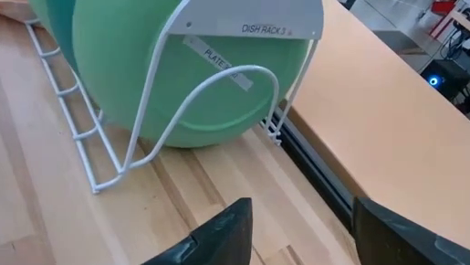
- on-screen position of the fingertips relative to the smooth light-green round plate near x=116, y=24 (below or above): Below
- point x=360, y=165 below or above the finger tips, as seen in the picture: Above
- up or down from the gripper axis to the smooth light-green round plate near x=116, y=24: Up
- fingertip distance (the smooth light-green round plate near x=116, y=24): 20.0 cm
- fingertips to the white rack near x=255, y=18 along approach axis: 17.5 cm
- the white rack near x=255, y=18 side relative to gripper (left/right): Left
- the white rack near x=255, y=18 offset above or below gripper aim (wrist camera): 8.2 cm up
